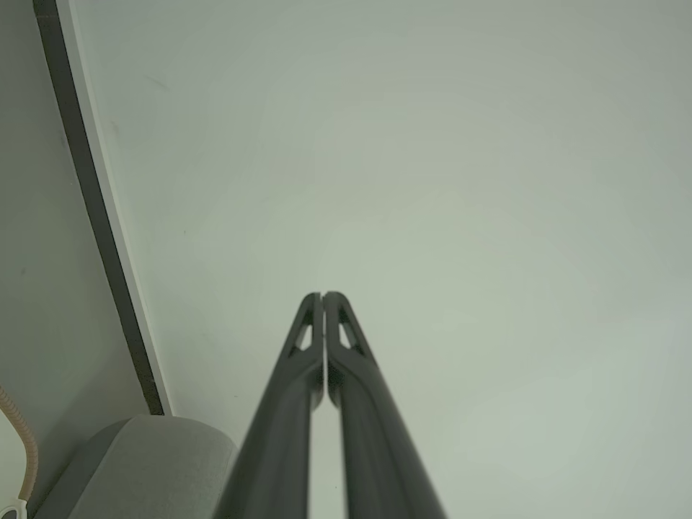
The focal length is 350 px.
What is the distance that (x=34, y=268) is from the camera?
545mm

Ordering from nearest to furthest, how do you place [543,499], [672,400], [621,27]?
[621,27] → [672,400] → [543,499]

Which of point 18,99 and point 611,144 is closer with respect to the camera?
point 18,99

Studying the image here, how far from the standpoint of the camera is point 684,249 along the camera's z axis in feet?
2.534

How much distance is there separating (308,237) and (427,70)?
367 mm

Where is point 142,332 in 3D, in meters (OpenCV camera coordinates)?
(-0.485, 0.174, 0.794)

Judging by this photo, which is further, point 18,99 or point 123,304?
point 123,304

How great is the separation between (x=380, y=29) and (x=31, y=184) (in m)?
0.633

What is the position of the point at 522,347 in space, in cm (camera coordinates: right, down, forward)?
(42.5, 21.3, 86.9)

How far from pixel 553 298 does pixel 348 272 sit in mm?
463

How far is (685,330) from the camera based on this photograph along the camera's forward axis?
859mm

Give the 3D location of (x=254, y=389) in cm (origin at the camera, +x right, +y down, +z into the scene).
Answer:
(-23.9, 34.1, 89.4)

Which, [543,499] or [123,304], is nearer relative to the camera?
[123,304]

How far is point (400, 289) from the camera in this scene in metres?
0.790

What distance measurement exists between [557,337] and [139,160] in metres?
0.994

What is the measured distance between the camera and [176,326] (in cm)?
80.8

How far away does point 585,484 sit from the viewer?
109.9cm

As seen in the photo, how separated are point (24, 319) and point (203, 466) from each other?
1.313ft

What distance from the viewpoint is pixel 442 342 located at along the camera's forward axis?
85.4 centimetres

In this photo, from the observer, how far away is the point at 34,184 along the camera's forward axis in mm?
544

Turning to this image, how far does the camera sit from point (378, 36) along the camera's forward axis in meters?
0.593

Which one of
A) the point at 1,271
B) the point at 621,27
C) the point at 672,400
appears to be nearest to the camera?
the point at 1,271

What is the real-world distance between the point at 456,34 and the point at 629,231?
53.1cm
